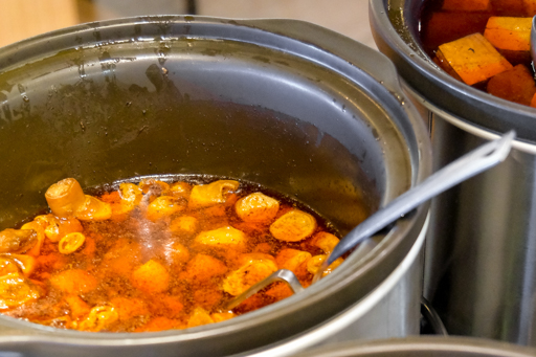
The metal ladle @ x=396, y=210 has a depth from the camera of 30.6 in.
